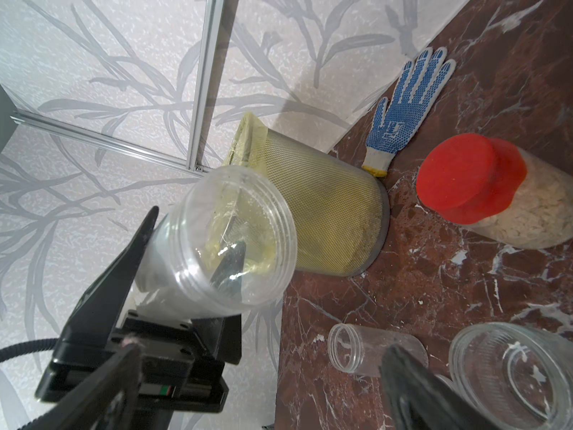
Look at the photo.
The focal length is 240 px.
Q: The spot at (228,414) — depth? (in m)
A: Approx. 0.686 m
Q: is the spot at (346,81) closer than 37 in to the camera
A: Yes
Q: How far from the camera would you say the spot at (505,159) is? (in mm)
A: Approx. 203 mm
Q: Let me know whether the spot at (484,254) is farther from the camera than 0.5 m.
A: No
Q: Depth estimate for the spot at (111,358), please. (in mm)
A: Approx. 76 mm
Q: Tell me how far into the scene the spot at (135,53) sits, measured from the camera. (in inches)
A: Approx. 20.8 in
